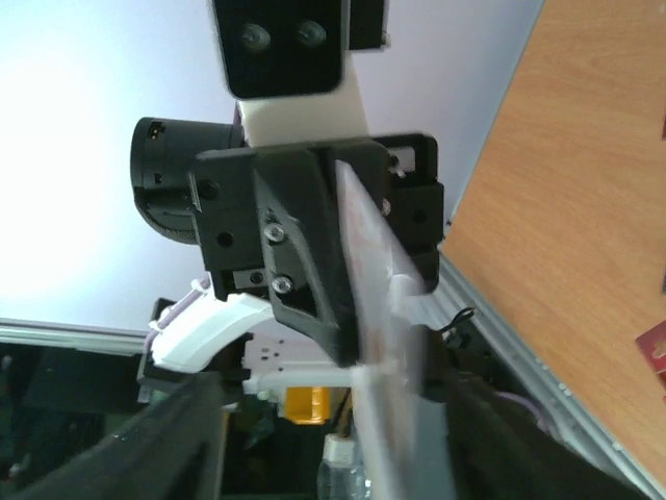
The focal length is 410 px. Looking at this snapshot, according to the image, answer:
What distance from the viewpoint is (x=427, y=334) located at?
1.778ft

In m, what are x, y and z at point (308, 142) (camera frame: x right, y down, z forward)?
(-0.008, -0.040, 0.158)

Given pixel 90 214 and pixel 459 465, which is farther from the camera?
pixel 90 214

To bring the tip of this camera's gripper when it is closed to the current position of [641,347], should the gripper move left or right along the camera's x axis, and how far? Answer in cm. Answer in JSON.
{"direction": "right", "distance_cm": 29.8}

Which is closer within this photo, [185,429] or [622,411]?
[185,429]

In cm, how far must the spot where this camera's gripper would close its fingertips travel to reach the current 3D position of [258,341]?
42.3

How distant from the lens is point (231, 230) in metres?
0.166

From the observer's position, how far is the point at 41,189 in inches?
24.36

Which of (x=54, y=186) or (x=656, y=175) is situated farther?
(x=54, y=186)

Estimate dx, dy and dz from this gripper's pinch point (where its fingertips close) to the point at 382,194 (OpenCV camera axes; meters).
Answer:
(0.016, -0.051, 0.037)

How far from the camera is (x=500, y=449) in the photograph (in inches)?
2.58

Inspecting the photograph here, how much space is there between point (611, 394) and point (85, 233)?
2.472 feet

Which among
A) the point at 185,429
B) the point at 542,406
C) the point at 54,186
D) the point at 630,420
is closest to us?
the point at 185,429

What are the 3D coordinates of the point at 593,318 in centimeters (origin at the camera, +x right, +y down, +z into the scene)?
(28.6, 7.7, 44.0)

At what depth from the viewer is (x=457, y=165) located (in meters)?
0.765

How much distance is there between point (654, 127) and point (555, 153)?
0.123 metres

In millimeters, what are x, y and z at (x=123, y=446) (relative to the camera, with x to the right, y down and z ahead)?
(-31, 30, 61)

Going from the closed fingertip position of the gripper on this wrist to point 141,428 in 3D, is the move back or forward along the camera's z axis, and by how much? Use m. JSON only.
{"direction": "back", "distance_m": 0.029}

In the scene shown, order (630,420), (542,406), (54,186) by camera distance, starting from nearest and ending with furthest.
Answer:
1. (630,420)
2. (542,406)
3. (54,186)

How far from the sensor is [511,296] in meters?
0.562

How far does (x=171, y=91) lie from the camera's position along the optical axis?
58.2 cm

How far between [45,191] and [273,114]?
2.058 ft

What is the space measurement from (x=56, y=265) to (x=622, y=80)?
2.795ft

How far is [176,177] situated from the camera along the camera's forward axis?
0.741 feet

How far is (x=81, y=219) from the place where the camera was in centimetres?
65.4

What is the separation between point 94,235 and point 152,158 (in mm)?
538

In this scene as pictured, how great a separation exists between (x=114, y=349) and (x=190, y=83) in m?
0.526
